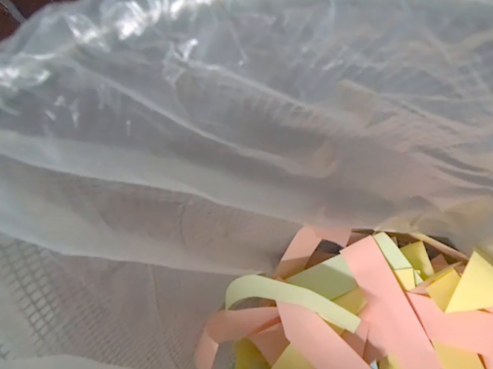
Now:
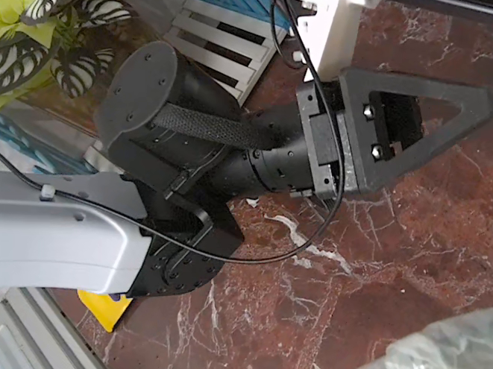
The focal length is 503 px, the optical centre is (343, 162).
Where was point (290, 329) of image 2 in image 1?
hidden
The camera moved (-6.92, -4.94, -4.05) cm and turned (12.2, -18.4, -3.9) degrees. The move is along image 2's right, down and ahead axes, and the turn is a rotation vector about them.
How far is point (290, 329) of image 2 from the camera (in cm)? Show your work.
Same point in image 1: hidden, so can't triangulate
Estimated depth ≈ 48.6 cm
